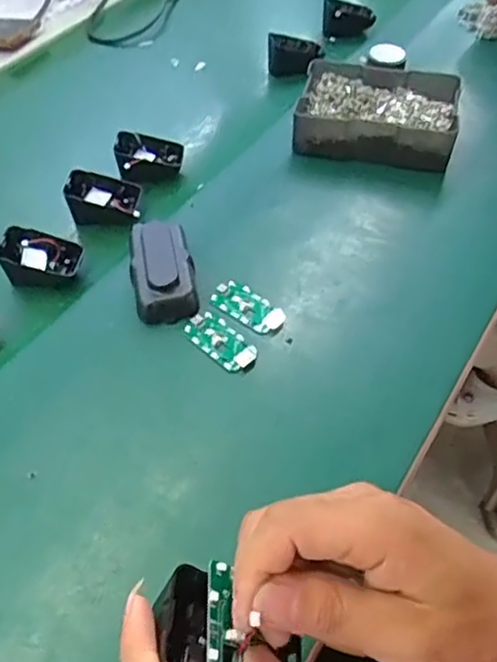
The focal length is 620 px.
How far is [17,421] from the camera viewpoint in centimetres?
44.0

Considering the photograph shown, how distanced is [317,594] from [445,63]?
2.950 feet

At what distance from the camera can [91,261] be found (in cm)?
55.8

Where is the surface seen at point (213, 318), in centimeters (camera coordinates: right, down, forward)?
(-2.9, -0.9, 50.0)

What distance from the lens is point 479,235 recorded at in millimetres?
563

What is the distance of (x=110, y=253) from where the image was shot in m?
0.551

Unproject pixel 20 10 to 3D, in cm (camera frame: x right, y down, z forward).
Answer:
(-36.7, -51.5, 99.2)

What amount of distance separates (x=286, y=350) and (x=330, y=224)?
15.1cm

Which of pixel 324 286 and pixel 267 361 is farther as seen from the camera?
pixel 324 286

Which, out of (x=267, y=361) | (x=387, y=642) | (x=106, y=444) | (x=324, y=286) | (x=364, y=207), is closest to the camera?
(x=387, y=642)

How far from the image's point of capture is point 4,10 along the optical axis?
3.297 ft

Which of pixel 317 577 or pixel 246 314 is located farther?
pixel 246 314

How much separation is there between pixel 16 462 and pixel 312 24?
1.276 metres

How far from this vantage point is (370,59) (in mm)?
728

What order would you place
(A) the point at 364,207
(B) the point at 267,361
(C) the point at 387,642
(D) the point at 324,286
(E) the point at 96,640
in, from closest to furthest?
(C) the point at 387,642
(E) the point at 96,640
(B) the point at 267,361
(D) the point at 324,286
(A) the point at 364,207

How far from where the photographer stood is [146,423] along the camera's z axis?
1.401 feet

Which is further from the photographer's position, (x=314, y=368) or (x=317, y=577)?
(x=314, y=368)

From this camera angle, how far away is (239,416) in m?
0.442

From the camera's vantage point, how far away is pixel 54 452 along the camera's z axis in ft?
1.382

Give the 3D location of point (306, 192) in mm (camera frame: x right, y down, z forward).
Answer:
(56, -136, 614)

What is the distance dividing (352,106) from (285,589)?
0.578 meters

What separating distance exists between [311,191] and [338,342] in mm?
191

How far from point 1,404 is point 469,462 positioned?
38.95 inches
